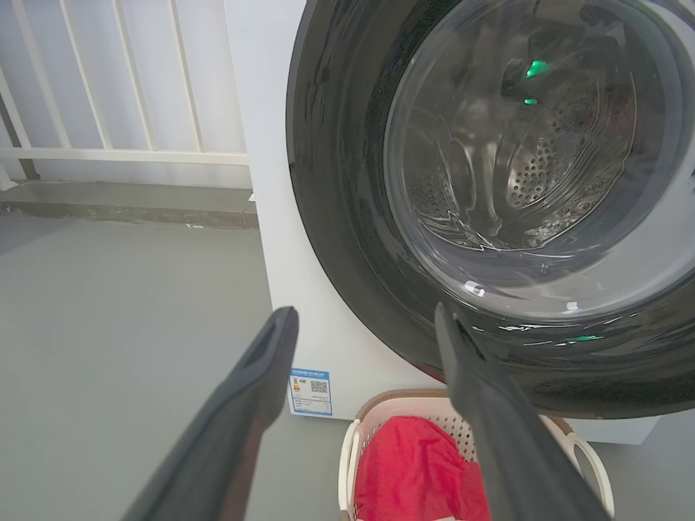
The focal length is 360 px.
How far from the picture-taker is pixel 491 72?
0.322m

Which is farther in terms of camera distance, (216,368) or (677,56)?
(216,368)

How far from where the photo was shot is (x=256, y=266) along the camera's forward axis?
939 millimetres

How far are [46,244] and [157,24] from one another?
2.282 ft

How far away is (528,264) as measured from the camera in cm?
42.0

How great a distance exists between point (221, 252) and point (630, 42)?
0.942 meters

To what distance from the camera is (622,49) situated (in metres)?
0.291

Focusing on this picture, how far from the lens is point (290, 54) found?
0.321 m

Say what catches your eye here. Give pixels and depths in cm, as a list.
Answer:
- white railing (91, 85): 113.1 cm

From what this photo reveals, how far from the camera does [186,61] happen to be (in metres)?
1.062

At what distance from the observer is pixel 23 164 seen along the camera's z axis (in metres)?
1.291

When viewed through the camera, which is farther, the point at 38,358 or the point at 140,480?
the point at 38,358

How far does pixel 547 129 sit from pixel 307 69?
9.58 inches

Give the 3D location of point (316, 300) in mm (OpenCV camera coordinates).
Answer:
(-41, 52, 470)

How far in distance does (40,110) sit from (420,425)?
1.481 meters

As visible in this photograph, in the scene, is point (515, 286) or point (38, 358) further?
point (38, 358)

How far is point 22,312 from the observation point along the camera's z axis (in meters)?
0.797

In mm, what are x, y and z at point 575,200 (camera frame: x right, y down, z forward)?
(254, -67, 380)
